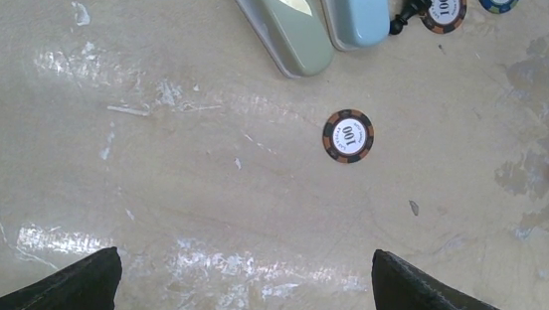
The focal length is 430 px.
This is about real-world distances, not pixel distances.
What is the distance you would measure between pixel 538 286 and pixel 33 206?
0.422 meters

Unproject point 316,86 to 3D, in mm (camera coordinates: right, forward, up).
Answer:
(30, 313, 49)

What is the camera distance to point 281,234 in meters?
0.317

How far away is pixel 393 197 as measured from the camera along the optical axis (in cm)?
33.7

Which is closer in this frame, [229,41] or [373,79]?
[229,41]

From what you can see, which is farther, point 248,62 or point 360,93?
point 360,93

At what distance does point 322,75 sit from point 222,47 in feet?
0.243

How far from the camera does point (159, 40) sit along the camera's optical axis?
28.4 cm

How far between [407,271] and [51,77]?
24.9cm

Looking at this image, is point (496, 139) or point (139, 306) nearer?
point (139, 306)

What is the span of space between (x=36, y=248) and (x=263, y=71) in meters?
0.194

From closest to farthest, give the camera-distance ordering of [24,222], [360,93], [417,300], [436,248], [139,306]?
[417,300]
[24,222]
[139,306]
[360,93]
[436,248]

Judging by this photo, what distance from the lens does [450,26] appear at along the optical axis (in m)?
0.332

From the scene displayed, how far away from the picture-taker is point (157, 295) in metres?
0.298

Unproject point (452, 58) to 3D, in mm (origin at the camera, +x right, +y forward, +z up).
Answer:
(137, 337, 75)

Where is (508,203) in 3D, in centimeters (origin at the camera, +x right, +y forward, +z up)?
(20.0, 36.4, -4.1)

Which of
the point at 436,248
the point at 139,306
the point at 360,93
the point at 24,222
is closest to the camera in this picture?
the point at 24,222

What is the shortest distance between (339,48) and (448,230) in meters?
0.174

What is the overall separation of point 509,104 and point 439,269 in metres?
0.148

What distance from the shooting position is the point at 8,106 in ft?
0.872

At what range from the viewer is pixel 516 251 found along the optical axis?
37.2cm

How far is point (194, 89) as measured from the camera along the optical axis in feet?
0.959

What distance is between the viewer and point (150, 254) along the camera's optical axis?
0.295 meters
